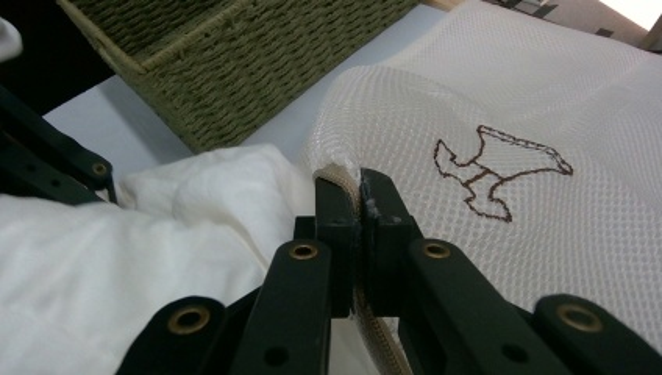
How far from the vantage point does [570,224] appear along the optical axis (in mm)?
210

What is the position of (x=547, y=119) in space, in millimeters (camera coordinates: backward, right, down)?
(-259, 167, -52)

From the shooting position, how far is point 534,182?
225mm

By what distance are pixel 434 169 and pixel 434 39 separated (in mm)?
186

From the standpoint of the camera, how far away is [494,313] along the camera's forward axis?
0.054 meters

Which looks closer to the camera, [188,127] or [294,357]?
[294,357]

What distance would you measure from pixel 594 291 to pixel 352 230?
185mm

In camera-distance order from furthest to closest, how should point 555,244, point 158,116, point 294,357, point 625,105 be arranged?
point 158,116 > point 625,105 > point 555,244 > point 294,357

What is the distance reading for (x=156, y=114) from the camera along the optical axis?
38.1 cm

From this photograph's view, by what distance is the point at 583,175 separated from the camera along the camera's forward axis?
0.749ft

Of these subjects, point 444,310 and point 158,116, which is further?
point 158,116

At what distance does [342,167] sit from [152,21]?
0.468m

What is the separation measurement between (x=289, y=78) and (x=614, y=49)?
0.287m

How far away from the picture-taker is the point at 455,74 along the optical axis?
0.300 metres

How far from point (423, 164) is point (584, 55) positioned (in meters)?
0.208

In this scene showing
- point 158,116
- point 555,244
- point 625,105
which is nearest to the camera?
point 555,244

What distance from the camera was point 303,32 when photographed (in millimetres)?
313

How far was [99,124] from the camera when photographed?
402 millimetres

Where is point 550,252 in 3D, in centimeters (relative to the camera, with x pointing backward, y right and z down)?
(-20.0, 13.1, 3.9)

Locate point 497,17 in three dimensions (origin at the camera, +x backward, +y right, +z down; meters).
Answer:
(-0.327, 0.162, -0.164)

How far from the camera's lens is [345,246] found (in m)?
0.079

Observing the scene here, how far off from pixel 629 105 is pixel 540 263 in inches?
6.26
